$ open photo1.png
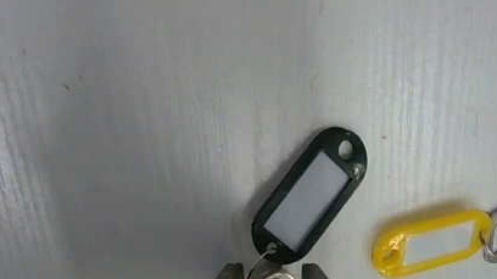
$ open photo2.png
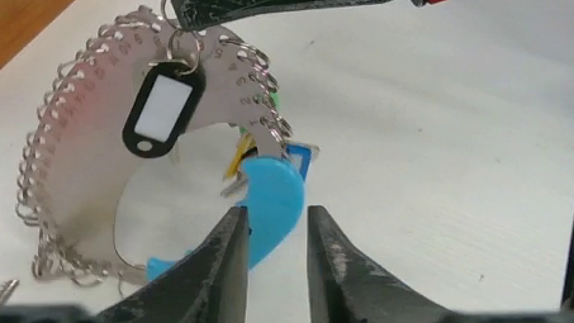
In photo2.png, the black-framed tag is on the left.
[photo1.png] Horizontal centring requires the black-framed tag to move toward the left.
